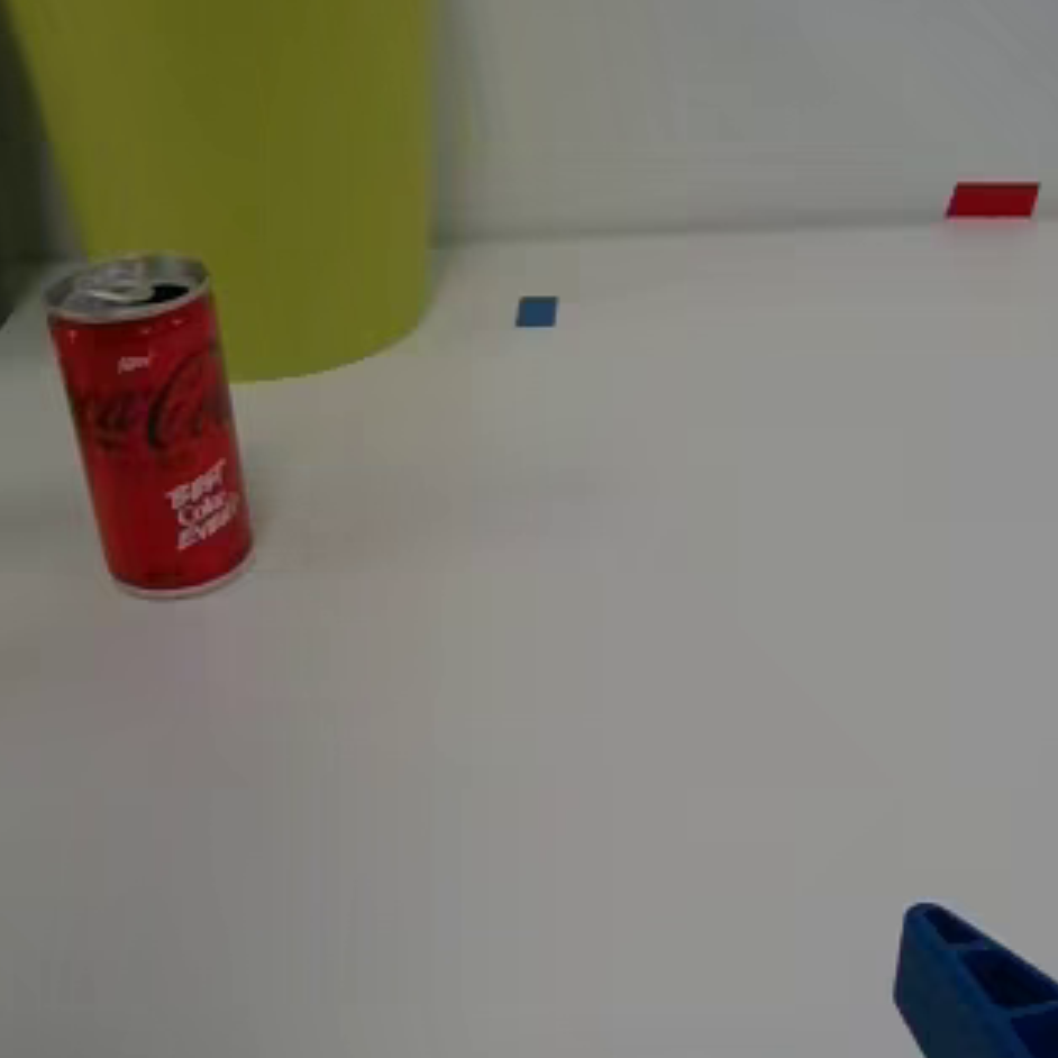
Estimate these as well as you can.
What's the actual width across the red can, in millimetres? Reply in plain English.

For the red can, the width is 51 millimetres.

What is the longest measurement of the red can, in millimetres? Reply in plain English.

Along its longest axis, the red can measures 113 millimetres.

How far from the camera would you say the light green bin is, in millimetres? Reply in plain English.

The light green bin is at a depth of 515 millimetres.

